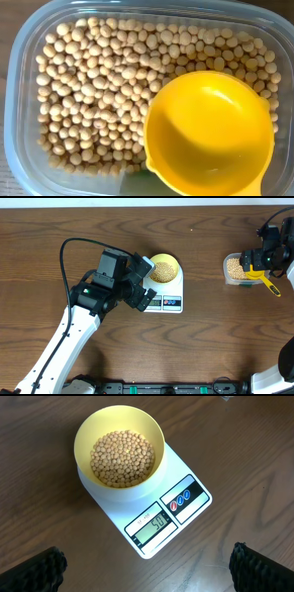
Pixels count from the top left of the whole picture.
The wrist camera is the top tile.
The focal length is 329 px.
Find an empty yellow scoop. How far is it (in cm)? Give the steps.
Location: (211, 132)
Endpoints: (150, 171), (272, 153)
Size in pixels = sqrt((272 - 150)^2 + (171 - 153)^2) = 123 px
Actual size: about 6.1 cm
Depth = focal length * actual size / size in pixels = 329 * 6.1 / 123 = 16.3 cm
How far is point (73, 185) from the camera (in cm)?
18.1
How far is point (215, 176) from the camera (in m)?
0.17
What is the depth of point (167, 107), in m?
0.17
